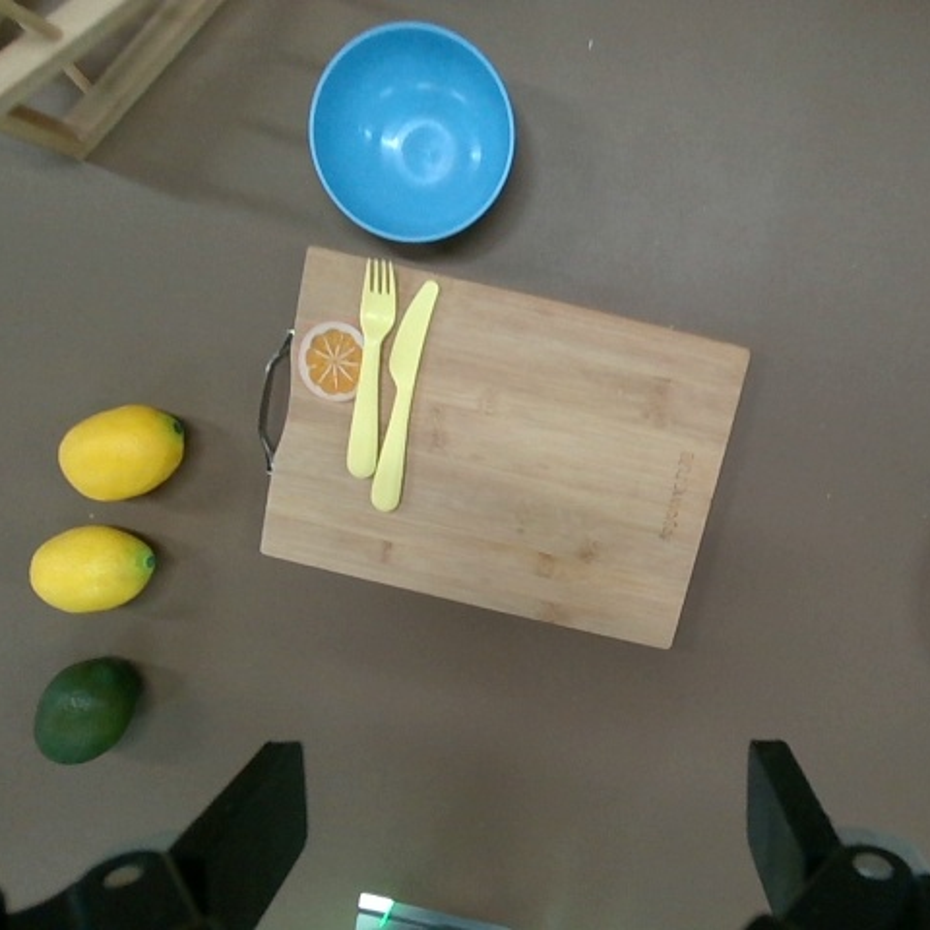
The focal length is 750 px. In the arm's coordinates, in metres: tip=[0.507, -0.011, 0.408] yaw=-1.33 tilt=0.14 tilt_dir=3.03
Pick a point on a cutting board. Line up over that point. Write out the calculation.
Cutting board: at (572, 427)
Spot straight below the gripper: (587, 441)
Offset right in the image: about -0.011 m
Offset up in the image: about 0.011 m
Image right, in the arm's axes = (cos(yaw), sin(yaw)) = (cos(-1.33), sin(-1.33)) = (0.238, -0.971)
Image up, in the arm's axes = (-sin(yaw), cos(yaw)) = (0.971, 0.238)
Move = offset right * image right + offset up * image up = -0.011 * (0.238, -0.971) + 0.011 * (0.971, 0.238) = (0.008, 0.013) m
New position = tip + move = (0.507, -0.011) + (0.008, 0.013) = (0.515, 0.002) m
Length of the move = sqrt(0.008^2 + 0.013^2) = 0.015 m
Lined up to begin with (within 0.02 m)? 0.015 < 0.02, so yes
